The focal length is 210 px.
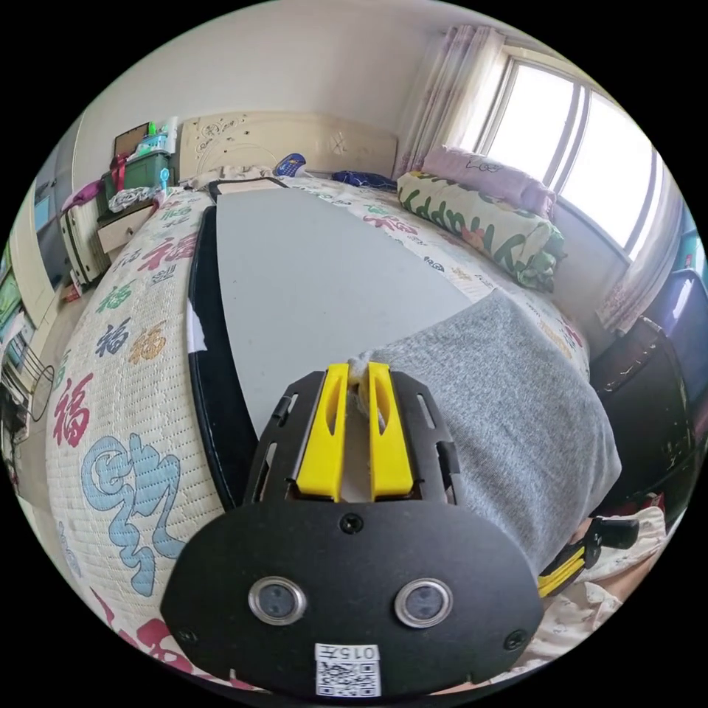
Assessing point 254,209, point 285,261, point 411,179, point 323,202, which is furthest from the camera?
point 411,179

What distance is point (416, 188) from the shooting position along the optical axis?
1204 millimetres

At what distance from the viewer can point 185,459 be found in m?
0.19

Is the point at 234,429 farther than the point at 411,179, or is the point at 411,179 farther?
the point at 411,179

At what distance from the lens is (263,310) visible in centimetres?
33.7

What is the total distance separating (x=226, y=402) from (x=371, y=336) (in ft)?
0.81

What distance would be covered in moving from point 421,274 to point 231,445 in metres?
0.59

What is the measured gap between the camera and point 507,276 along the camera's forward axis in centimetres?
91.5

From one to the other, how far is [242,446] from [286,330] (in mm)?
189

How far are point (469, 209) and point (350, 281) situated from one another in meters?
1.14

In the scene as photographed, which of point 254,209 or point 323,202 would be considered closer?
point 254,209

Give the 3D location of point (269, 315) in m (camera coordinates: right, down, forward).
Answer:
(-0.154, -0.079, 0.334)

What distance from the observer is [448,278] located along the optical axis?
60.7 centimetres

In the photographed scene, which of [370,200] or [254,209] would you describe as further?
[370,200]

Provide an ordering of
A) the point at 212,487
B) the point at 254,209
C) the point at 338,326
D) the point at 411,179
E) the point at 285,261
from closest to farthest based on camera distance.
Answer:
the point at 212,487 → the point at 338,326 → the point at 285,261 → the point at 254,209 → the point at 411,179

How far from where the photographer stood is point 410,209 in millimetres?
1306

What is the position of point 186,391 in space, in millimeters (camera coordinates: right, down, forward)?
(-250, 43, 237)

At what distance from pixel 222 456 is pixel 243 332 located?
0.619ft

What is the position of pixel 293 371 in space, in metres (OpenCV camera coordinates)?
(-0.091, 0.014, 0.281)

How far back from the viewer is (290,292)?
381 millimetres

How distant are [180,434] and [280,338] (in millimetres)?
206

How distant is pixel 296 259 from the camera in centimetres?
46.1

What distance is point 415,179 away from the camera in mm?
1200
